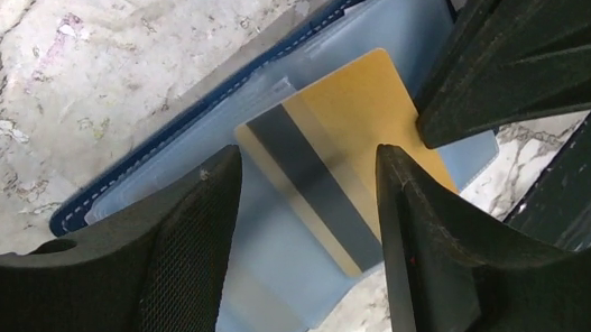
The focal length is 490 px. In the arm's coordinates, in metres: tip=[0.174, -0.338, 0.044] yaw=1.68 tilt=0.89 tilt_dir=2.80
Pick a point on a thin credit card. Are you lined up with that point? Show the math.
Thin credit card: pixel (312, 139)
Going straight down, the gripper lands at: (294, 148)
Error right in the picture ~ 0.005 m
Error up in the picture ~ 0.003 m
Picture right, in the arm's axes = (cos(yaw), sin(yaw)) = (cos(1.68), sin(1.68)) = (-0.109, 0.994)
Picture up, in the arm's axes = (-sin(yaw), cos(yaw)) = (-0.994, -0.109)
Move = error right * picture right + error up * picture up = 0.005 * (-0.109, 0.994) + 0.003 * (-0.994, -0.109) = (-0.004, 0.005) m
Target = tip + move = (0.174, -0.338) + (-0.004, 0.005) = (0.170, -0.333) m
Distance to move = sqrt((-0.004)**2 + 0.005**2) = 0.006 m
Lined up (within 0.02 m)? 0.006 < 0.02, so yes
